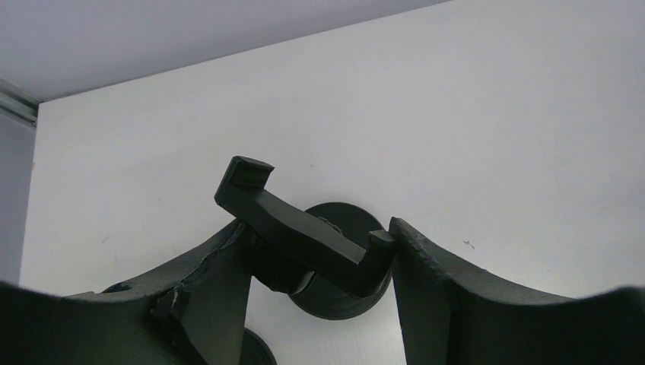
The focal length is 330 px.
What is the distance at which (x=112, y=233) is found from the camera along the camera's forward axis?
1.254 feet

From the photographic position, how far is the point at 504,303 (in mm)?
55

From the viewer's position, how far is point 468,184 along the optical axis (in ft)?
1.115

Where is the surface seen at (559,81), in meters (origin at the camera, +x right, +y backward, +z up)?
(0.257, -0.361, 0.115)

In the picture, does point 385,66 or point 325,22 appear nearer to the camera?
point 385,66

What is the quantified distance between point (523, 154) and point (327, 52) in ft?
0.848

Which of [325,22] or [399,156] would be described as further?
[325,22]

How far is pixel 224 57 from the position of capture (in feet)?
1.453

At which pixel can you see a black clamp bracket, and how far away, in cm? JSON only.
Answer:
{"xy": [293, 228], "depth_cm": 12.2}

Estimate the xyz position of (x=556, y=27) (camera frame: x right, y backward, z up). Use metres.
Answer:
(0.269, -0.383, 0.186)

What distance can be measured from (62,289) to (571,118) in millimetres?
590

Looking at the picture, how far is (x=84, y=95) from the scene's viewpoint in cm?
45.7

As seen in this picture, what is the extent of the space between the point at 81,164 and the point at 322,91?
1.059 ft

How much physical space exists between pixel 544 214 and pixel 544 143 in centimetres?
7.7

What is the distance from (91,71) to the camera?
441 millimetres

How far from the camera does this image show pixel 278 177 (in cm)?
37.4

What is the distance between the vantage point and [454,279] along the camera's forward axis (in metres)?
0.079

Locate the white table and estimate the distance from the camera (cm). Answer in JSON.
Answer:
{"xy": [494, 137], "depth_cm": 35.2}

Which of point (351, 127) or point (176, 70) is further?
point (176, 70)
